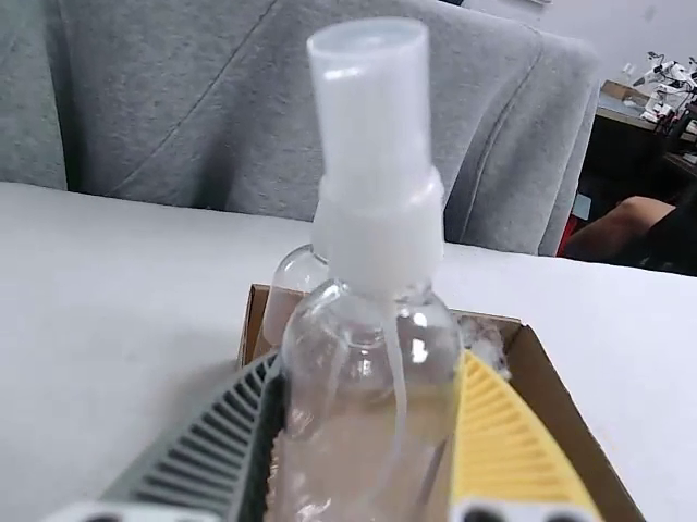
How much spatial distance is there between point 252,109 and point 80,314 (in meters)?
0.188

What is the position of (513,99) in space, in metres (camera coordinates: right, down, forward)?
(0.139, -0.140, 0.418)

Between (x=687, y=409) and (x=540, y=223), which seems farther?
(x=540, y=223)

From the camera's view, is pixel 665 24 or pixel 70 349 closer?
pixel 70 349

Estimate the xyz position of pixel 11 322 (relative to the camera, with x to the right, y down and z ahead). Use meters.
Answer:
(-0.195, 0.034, 0.285)

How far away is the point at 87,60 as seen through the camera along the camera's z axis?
0.340 metres

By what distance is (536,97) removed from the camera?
420 millimetres

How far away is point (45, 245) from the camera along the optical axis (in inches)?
13.81

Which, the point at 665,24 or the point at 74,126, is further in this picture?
the point at 665,24

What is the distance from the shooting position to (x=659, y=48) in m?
2.379

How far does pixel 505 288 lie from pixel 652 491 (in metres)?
0.190

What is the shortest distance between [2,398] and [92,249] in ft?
0.462

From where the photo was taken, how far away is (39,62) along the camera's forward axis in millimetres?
335

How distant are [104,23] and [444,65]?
242mm

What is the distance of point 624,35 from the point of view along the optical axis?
7.706ft

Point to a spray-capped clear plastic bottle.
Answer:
(366, 425)

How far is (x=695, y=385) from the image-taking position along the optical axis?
1.218 ft

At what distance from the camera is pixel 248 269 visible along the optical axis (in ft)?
1.240
